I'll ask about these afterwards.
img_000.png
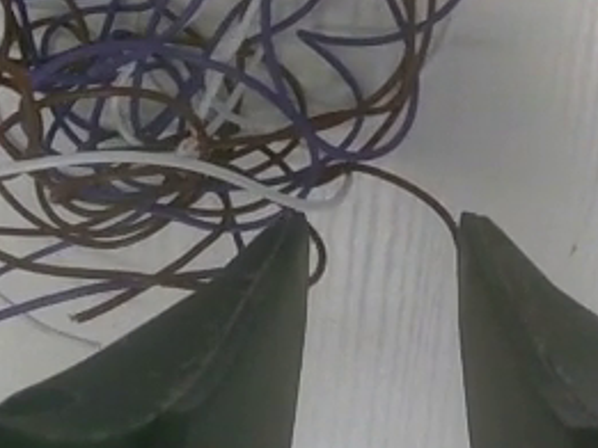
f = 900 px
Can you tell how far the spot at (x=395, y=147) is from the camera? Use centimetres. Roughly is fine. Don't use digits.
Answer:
twenty-two centimetres
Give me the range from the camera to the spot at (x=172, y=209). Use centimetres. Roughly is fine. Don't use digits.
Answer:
twenty-three centimetres
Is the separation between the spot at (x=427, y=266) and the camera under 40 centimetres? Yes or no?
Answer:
yes
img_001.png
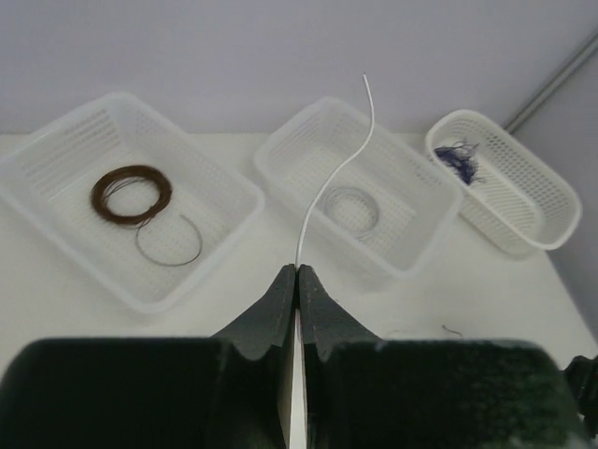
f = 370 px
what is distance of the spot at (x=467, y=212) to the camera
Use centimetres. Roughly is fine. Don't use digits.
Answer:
seventy-eight centimetres
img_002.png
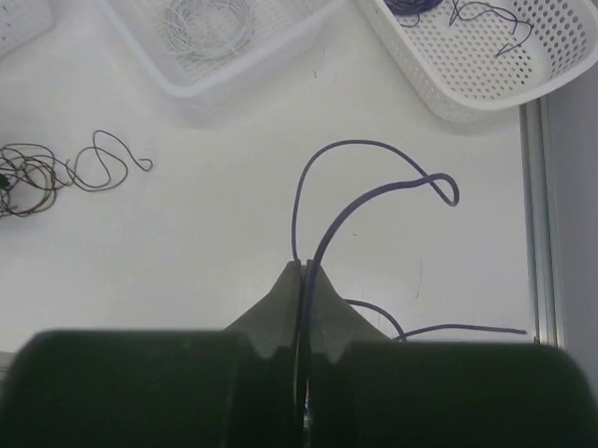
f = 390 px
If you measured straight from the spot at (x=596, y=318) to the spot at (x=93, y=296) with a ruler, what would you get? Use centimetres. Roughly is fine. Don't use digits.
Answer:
sixty-three centimetres
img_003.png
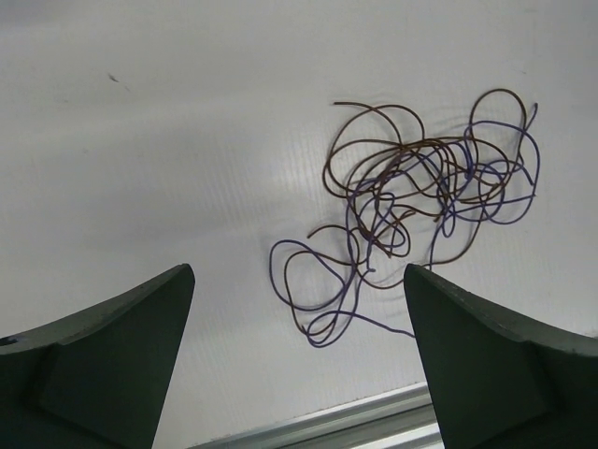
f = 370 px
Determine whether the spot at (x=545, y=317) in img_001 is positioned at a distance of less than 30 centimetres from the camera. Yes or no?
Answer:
no
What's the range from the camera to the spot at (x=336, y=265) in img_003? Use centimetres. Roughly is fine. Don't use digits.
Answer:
twenty-seven centimetres
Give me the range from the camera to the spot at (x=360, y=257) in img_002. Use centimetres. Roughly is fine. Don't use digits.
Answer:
fifty centimetres
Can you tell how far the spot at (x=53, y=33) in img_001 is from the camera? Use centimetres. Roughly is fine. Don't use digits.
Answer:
fifty-four centimetres
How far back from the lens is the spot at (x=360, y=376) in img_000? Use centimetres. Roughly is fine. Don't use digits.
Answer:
twenty-five centimetres
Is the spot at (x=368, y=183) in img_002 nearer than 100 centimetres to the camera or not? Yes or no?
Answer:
yes
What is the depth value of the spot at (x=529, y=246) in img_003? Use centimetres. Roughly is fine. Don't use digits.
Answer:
twenty-nine centimetres
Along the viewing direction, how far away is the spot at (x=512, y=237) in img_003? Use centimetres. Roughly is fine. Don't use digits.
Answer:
twenty-eight centimetres
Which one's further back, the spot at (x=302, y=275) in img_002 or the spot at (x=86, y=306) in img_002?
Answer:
the spot at (x=86, y=306) in img_002
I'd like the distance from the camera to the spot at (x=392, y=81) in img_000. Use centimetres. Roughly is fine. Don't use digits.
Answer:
twenty-one centimetres
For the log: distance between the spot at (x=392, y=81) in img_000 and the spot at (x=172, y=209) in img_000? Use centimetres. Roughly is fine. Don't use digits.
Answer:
six centimetres
